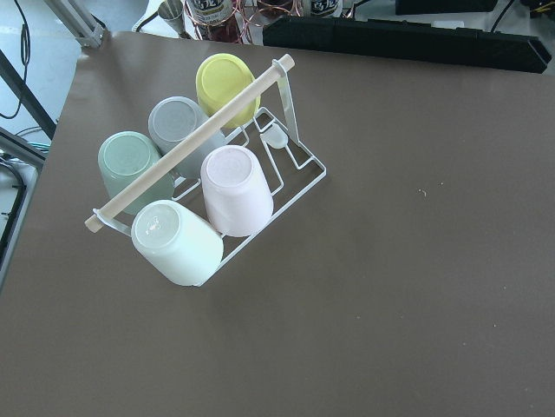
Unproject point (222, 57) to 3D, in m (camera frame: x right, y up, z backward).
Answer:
(-0.056, 0.155, -0.408)

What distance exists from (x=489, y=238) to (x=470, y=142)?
0.419 feet

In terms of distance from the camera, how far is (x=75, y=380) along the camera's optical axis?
500mm

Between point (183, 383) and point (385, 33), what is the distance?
516 millimetres

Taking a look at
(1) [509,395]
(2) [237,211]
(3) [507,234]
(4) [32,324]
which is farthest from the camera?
(4) [32,324]

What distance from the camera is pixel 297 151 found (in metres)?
0.550

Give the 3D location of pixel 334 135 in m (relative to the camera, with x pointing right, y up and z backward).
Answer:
(0.077, 0.103, -0.551)

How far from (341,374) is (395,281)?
12.9 centimetres

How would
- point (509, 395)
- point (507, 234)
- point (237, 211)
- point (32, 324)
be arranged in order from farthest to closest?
point (32, 324)
point (507, 234)
point (509, 395)
point (237, 211)

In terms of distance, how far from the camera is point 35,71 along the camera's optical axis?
171.9 centimetres

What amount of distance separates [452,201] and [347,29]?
26.8cm

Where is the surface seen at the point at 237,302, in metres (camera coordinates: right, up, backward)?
(-0.051, -0.115, -0.505)

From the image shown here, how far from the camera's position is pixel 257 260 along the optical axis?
517 millimetres

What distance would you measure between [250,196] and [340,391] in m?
0.255

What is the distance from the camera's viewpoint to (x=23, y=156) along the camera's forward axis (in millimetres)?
1317

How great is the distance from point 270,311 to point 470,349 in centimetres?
23.7

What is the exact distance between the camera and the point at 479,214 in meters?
0.503

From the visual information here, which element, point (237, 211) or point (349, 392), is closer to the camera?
point (237, 211)

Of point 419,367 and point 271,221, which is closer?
point 419,367

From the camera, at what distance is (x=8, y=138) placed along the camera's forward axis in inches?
48.49

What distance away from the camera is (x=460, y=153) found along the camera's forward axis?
52.6 cm

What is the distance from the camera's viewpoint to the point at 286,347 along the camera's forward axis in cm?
48.5
